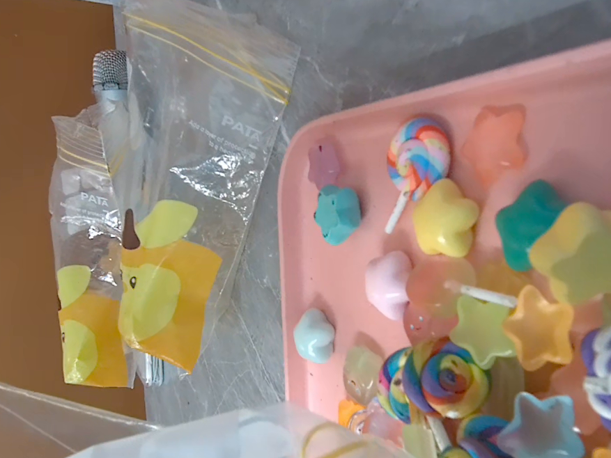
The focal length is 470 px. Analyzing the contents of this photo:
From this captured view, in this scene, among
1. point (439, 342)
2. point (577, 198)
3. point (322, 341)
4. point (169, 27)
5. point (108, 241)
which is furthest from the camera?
point (108, 241)

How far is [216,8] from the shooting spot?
1.058 feet

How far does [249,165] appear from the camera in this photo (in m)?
0.273

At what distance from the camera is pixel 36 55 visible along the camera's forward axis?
56.5 centimetres

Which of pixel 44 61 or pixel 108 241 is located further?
pixel 44 61

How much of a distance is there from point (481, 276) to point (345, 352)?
0.088 metres

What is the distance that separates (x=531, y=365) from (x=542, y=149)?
0.181 feet

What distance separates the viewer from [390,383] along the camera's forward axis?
160mm

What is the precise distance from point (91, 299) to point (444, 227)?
29.8 centimetres

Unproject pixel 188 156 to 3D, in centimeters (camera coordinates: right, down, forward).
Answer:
(-6.8, -3.8, 27.9)

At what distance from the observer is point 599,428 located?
109 millimetres

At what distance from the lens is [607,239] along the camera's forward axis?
10.3 cm

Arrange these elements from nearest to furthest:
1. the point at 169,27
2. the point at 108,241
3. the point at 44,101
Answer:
1. the point at 169,27
2. the point at 108,241
3. the point at 44,101

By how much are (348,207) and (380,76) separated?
50 mm

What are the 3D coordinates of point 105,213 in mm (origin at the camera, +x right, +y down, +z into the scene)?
(-140, -9, 336)

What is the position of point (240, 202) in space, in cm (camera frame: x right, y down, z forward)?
(-3.9, -1.4, 28.3)

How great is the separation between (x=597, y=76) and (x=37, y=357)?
619 mm

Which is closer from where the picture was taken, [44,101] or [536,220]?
[536,220]

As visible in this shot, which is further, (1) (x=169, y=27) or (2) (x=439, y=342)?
(1) (x=169, y=27)

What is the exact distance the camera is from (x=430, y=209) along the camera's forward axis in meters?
0.153

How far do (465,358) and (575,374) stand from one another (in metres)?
0.032

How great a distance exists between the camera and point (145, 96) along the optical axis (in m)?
0.298

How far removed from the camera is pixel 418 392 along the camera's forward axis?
142 millimetres
